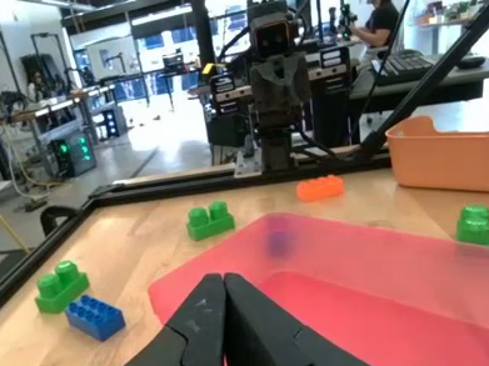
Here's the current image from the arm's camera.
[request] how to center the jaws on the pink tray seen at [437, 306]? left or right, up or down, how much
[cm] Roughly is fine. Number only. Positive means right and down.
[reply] 20, 12
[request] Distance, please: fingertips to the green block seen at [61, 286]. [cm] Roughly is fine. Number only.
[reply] 40
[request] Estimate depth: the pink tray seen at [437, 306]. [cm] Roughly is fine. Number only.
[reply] 34
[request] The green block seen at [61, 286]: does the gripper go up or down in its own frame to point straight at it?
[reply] down
